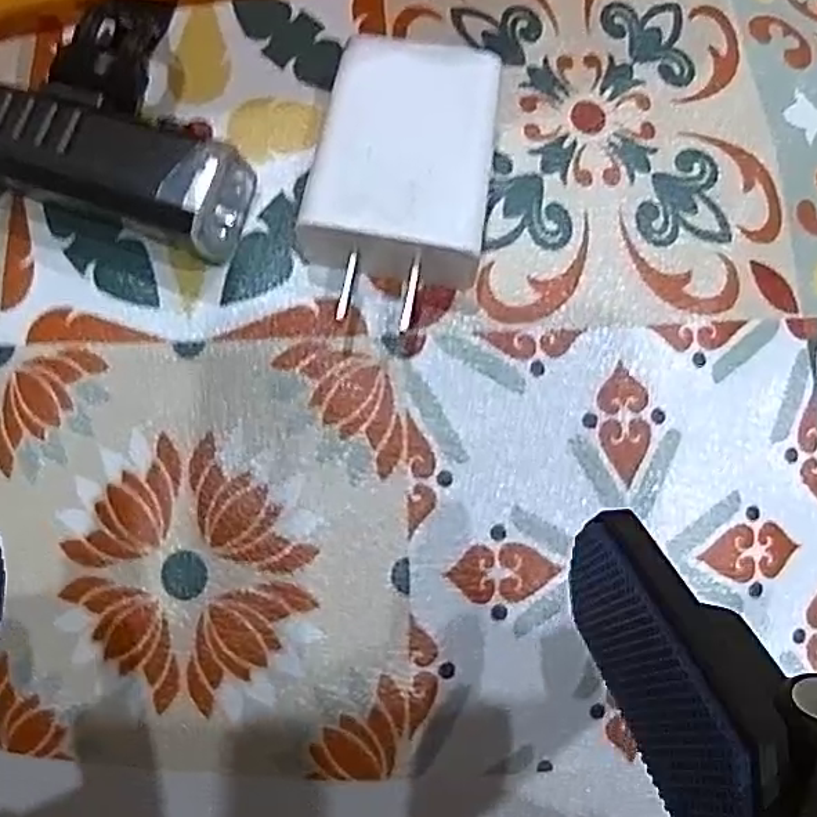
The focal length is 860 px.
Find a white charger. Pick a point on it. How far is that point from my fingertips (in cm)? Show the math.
Where the fingertips would meet: pixel (290, 533), depth ≈ 12.9 cm
White charger: pixel (405, 148), depth ≈ 16.6 cm
Ahead = object depth − fingertip depth = 16.6 − 12.9 = 3.7 cm
Right of the fingertips ≈ 2.3 cm
Down from the fingertips ≈ -6.6 cm
Distance = √(ahead² + right² + down²) = √(3.7² + 2.3² + (-6.6)²) = 7.9 cm
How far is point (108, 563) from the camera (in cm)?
17.3
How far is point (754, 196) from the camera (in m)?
0.176
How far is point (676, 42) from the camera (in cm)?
19.0
